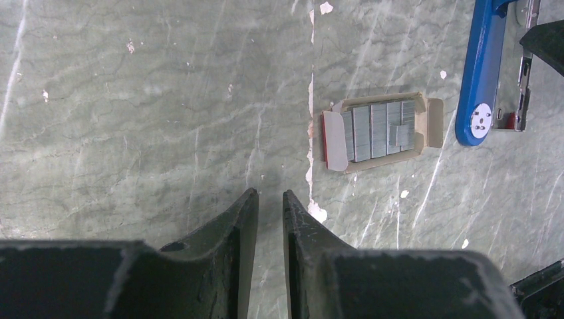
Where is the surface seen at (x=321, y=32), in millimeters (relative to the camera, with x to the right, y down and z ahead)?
(23, -74, 164)

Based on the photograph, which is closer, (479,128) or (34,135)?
(34,135)

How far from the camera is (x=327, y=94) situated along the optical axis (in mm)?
172

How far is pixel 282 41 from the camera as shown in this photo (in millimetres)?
154

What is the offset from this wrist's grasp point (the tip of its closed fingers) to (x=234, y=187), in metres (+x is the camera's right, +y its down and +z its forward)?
(-0.019, -0.003, 0.006)

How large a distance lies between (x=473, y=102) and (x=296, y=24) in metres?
0.16

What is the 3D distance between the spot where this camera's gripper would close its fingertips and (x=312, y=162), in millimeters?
40

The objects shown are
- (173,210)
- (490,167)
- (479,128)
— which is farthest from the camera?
(490,167)

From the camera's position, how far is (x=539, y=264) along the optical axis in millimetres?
347

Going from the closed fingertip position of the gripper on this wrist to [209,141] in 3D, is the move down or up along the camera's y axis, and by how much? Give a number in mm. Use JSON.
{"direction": "up", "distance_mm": 27}

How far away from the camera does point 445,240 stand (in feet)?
0.82

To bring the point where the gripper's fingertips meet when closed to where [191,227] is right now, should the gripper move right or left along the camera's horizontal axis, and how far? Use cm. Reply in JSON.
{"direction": "left", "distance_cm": 4.1}

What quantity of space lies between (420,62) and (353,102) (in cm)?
7.3

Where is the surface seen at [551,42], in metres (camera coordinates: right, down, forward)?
(0.172, -0.076, 0.181)

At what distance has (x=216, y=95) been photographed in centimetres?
14.3

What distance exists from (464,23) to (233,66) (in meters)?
0.19

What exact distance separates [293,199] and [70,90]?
10.3 cm

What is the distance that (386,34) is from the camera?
0.607ft

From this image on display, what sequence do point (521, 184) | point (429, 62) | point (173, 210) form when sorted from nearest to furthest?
point (173, 210)
point (429, 62)
point (521, 184)

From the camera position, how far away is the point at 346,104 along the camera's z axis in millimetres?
170

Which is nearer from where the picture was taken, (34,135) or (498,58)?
(34,135)

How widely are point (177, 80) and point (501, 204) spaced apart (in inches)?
12.53

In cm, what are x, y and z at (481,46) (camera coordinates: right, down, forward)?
(15.4, -8.9, 21.8)

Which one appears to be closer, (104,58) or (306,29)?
(104,58)

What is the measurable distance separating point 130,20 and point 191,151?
6.3cm

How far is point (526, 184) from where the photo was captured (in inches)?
11.83

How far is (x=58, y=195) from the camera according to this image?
0.12m
